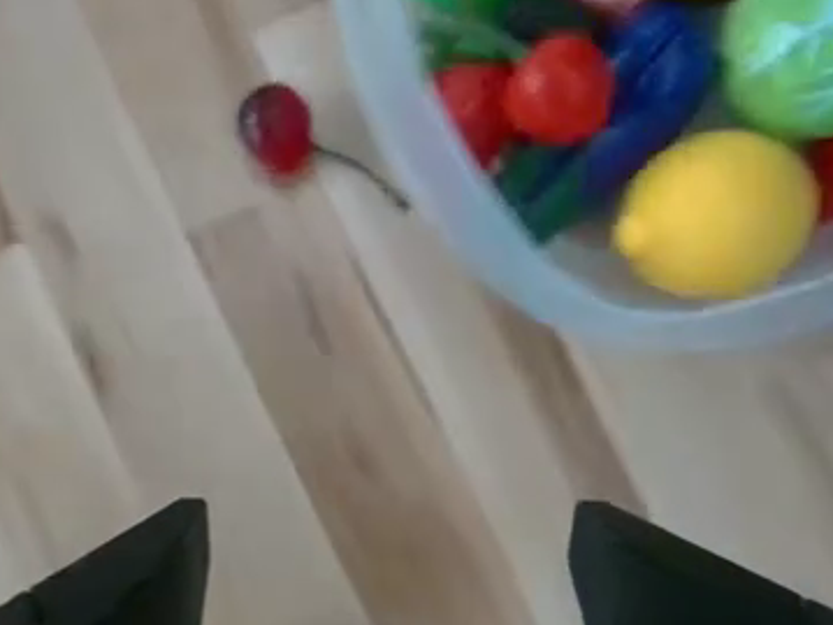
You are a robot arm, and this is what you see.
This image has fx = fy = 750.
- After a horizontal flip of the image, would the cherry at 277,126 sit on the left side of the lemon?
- No.
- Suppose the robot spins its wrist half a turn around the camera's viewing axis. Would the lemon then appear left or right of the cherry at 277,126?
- Left.
